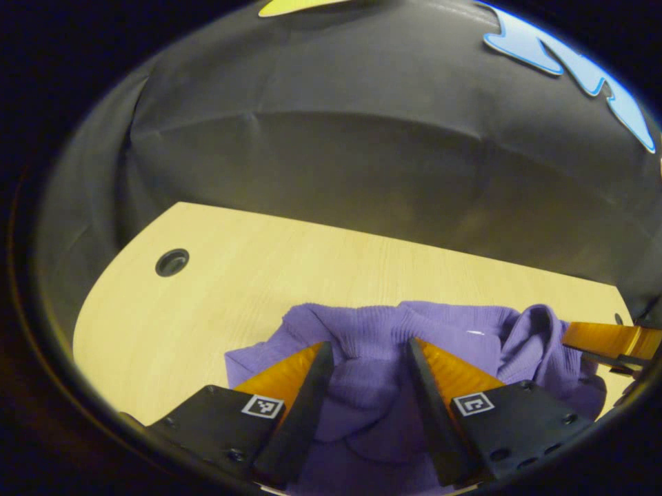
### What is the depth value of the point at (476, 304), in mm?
229 mm

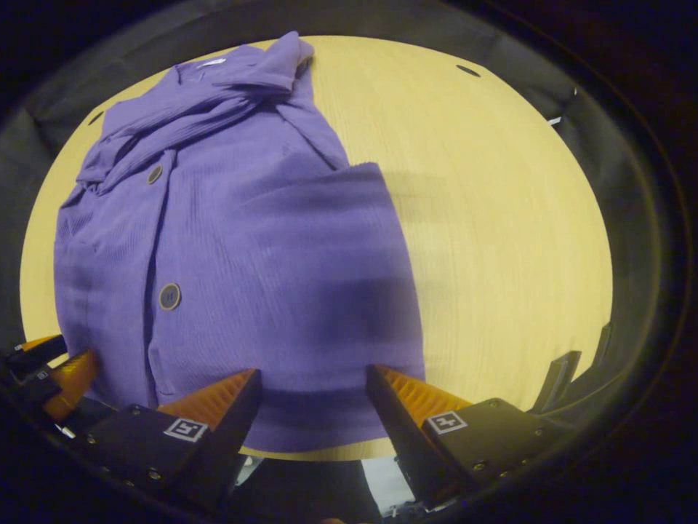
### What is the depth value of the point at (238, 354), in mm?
109 mm

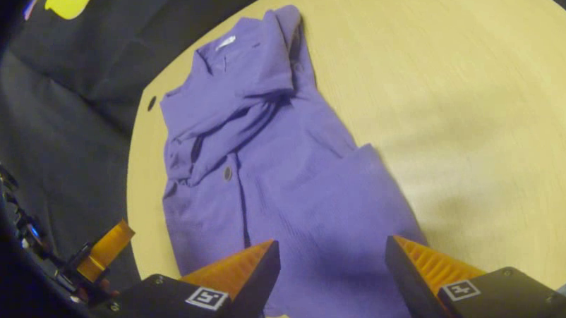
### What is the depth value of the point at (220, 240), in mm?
238 mm

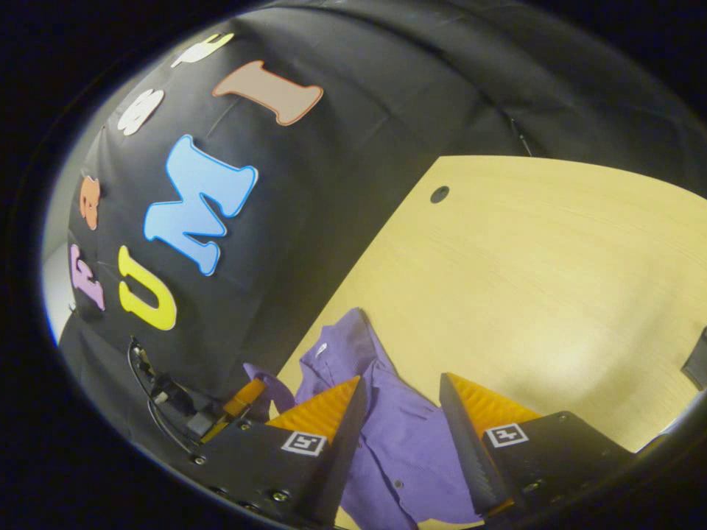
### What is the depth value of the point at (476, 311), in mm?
261 mm

